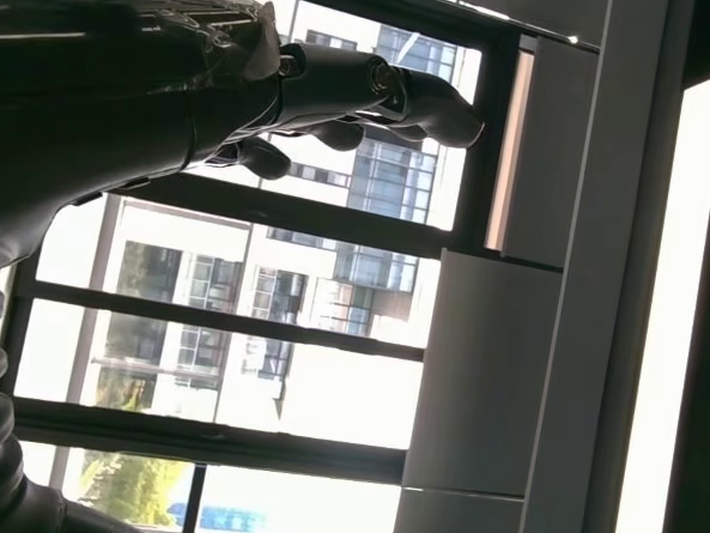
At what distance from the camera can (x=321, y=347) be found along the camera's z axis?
2.291 meters

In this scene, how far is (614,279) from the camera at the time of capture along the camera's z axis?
2.201 meters

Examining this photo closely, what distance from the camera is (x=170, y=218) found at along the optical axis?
7.296ft

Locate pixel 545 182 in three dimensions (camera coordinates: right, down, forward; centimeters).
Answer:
(83.5, -36.8, 226.7)

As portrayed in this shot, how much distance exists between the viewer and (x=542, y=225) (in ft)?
7.437

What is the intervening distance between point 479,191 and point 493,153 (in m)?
0.181

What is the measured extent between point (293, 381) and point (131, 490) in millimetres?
845

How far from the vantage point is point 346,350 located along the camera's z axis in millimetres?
2294

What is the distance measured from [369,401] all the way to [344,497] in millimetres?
437

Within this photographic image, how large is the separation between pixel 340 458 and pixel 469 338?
0.765 metres

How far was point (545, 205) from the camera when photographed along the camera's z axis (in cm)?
226.8

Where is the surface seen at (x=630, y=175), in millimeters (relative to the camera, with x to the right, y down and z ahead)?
(1178, -390, 2207)

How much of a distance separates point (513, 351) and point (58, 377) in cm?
195.4

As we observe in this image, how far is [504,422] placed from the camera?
2218 mm

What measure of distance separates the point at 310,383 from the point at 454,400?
626 mm

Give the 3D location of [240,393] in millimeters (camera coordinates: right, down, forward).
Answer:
(-504, 556, 2249)

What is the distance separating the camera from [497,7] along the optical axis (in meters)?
2.202

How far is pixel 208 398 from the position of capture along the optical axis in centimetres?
223.6
